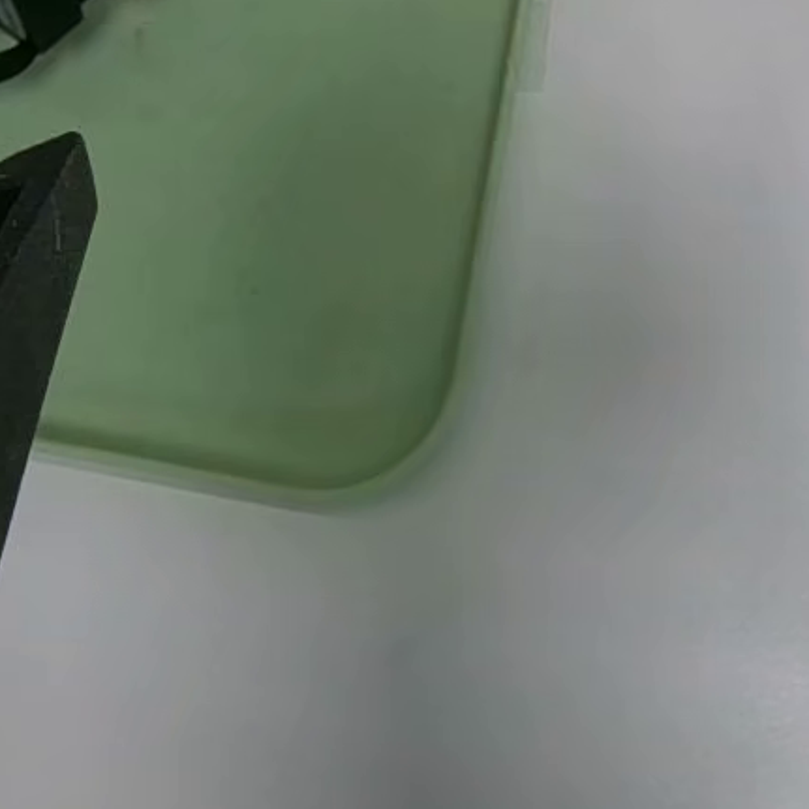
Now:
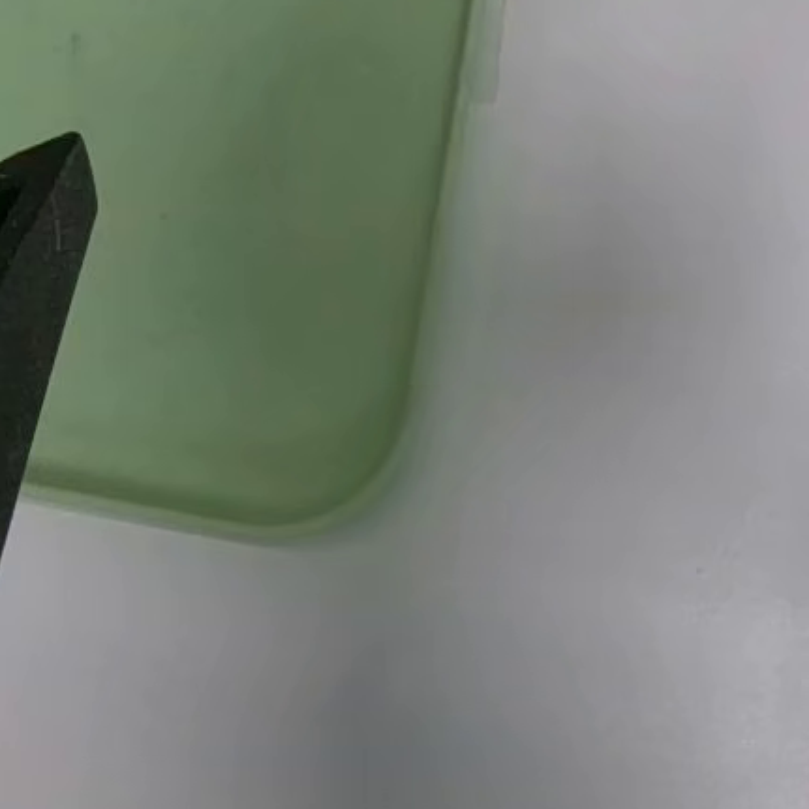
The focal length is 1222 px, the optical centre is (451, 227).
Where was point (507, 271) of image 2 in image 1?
[548, 261]
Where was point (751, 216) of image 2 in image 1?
[789, 211]
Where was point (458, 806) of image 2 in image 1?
[491, 786]
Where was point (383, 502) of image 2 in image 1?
[423, 484]
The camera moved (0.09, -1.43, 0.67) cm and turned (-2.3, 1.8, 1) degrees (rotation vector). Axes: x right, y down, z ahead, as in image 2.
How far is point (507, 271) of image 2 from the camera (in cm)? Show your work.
Same point in image 1: (548, 261)
Lens distortion: small
Corrected for the turn = (548, 261) rotated by (2.3, -1.8, -1) degrees = (510, 211)
Parallax in y = 211 - 271 = -60 px
Pixels from centre = 211 - 227 = -16 px
Depth = (focal length · move down - pixels from centre · move ahead) / parallax = (1222 · (-1.43) - (-16) · 0.67) / (-60) = (-1747.46 - (-10.72)) / (-60) = -1736.74 / (-60) = 28.9 cm
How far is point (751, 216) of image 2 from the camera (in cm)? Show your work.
Same point in image 1: (789, 211)
Lens distortion: small
Corrected for the turn = (789, 211) rotated by (2.3, -1.8, -1) degrees = (748, 157)
Parallax in y = 157 - 216 = -59 px
Pixels from centre = 157 - 227 = -70 px
Depth = (focal length · move down - pixels from centre · move ahead) / parallax = (1222 · (-1.43) - (-70) · 0.67) / (-59) = (-1747.46 - (-46.9)) / (-59) = -1700.56 / (-59) = 28.8 cm
